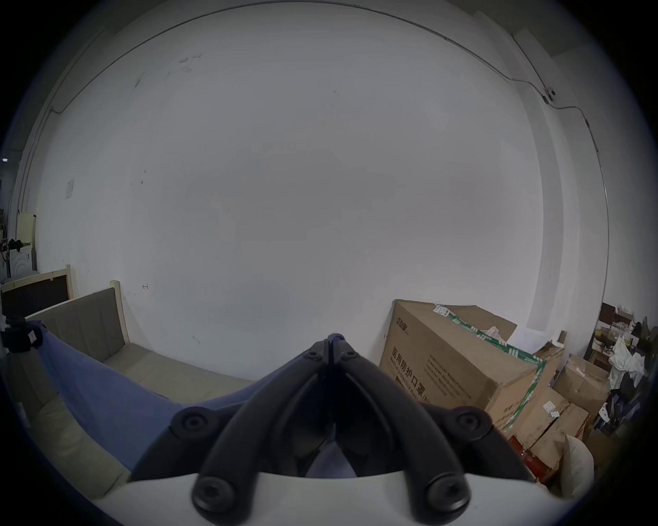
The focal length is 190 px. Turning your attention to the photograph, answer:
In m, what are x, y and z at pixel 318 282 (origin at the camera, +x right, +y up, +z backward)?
(-0.044, -0.080, -0.796)

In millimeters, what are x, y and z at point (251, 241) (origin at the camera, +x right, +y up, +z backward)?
(-314, 90, -748)

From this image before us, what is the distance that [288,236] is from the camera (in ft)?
2.491

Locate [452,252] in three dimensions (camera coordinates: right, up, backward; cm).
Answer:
(61.0, 5.3, -83.4)

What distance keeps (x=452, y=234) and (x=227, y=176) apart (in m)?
1.062

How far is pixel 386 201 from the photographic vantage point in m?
0.771

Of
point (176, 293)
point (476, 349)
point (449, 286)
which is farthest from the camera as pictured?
point (449, 286)

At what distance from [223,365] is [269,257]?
0.612 meters

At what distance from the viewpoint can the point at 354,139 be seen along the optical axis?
0.721 metres

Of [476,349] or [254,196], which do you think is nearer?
[476,349]

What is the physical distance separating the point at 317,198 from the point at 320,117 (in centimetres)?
37.9

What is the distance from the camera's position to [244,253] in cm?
75.2

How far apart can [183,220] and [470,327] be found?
1.254 m

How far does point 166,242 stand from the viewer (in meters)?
0.705

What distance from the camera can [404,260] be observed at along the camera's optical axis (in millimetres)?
817

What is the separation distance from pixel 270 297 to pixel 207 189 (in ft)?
1.787

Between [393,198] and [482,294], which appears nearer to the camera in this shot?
[393,198]

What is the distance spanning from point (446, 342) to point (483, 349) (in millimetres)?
119

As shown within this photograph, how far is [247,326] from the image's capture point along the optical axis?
2.595ft

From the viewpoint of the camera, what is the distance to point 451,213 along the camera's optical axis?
0.802 metres

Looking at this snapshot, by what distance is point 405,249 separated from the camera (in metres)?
0.810

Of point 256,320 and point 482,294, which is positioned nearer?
point 256,320

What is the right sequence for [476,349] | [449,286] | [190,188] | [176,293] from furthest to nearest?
[449,286] → [176,293] → [190,188] → [476,349]
